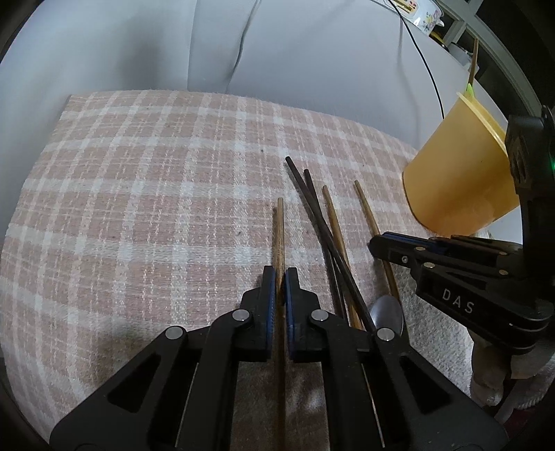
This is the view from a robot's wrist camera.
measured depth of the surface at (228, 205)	5.7 in.
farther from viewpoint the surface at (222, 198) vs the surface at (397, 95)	The surface at (397, 95).
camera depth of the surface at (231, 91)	14.1 in.
